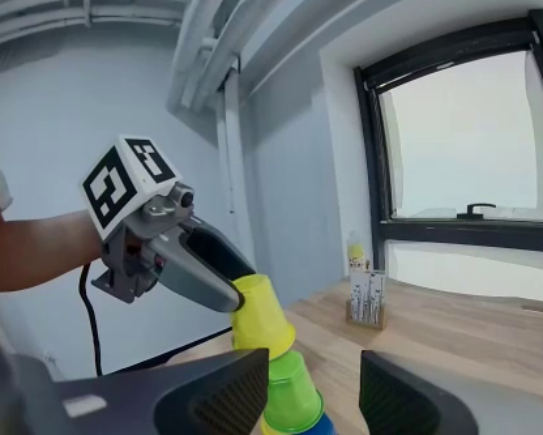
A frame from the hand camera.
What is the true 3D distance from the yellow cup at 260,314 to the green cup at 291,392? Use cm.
8.4
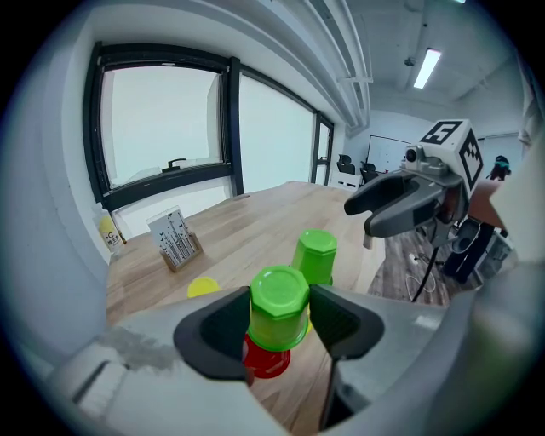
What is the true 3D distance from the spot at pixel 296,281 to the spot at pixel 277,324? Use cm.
3.7
